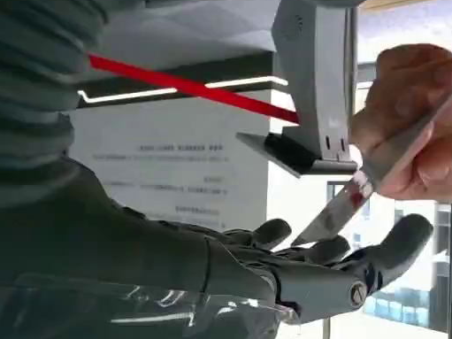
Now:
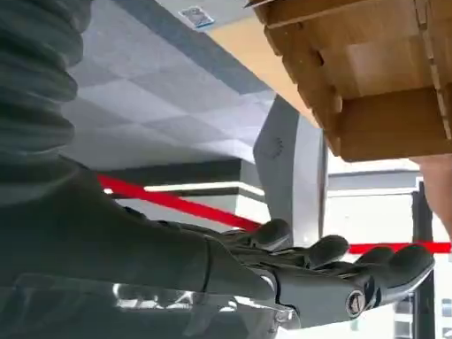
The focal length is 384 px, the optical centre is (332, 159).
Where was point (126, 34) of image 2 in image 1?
out of view
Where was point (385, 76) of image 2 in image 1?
out of view
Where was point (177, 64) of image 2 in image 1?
out of view
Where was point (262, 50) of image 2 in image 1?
out of view
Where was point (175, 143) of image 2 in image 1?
[204, 39]
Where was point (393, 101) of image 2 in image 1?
out of view
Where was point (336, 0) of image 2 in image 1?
out of view
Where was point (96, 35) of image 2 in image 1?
out of view
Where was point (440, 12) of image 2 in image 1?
out of view
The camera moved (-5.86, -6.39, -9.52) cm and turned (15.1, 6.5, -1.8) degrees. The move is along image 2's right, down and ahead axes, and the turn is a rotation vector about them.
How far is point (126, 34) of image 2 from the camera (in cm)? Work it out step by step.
Match in image 1: out of view, so can't triangulate
Depth by eye ≈ 184.0 cm
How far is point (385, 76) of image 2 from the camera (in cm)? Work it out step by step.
Match in image 1: out of view, so can't triangulate
Depth by eye ≈ 32.9 cm
